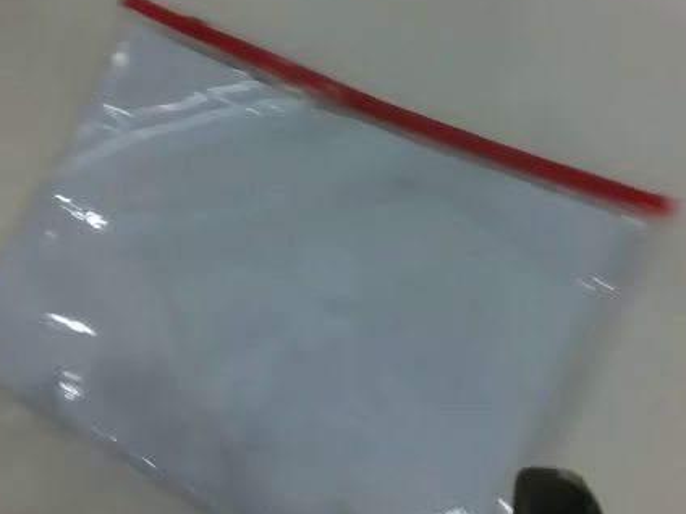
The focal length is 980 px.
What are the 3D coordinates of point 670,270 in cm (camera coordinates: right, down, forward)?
(15.2, 0.6, 46.6)

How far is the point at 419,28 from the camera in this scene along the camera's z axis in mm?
550

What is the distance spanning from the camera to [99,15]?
594mm

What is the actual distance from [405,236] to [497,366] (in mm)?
83

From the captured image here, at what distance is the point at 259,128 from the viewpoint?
0.541 meters

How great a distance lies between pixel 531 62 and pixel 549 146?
5.3 cm

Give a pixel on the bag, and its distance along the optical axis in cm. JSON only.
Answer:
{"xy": [308, 307], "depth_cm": 49.2}

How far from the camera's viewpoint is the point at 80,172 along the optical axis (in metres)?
0.548

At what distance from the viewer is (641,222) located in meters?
0.477

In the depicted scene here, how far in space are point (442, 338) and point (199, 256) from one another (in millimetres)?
135

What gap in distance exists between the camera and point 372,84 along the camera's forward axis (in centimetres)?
54.0

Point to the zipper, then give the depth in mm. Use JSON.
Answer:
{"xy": [403, 117], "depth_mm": 524}

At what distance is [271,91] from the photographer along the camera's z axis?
54.9cm

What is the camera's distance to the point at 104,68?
1.878ft

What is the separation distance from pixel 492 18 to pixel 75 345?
285 millimetres

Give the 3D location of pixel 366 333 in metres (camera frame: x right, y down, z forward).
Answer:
(0.011, 0.038, 0.480)
